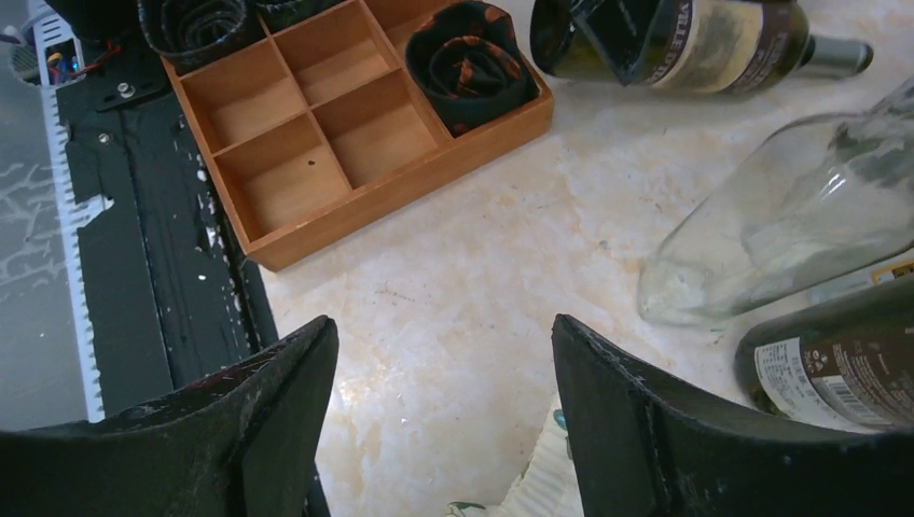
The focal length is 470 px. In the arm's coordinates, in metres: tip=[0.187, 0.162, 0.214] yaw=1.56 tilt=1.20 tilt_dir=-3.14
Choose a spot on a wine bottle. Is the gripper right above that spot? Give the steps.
Wine bottle: at (712, 45)
Where the gripper would land: (458, 380)
Error right in the picture ≈ 0.176 m
Error up in the picture ≈ 0.214 m
Picture right, in the arm's axes = (cos(yaw), sin(yaw)) = (cos(1.56), sin(1.56)) = (0.011, 1.000)
Picture up, in the arm's axes = (-sin(yaw), cos(yaw)) = (-1.000, 0.011)
Move = error right × picture right + error up × picture up = 0.176 × (0.011, 1.000) + 0.214 × (-1.000, 0.011) = (-0.212, 0.178) m
Goal = tip + move = (0.187, 0.162) + (-0.212, 0.178) = (-0.025, 0.340) m
Distance to move = √((-0.212)² + 0.178²) = 0.277 m
Lined up (within 0.02 m)? 0.277 ≥ 0.02, so no
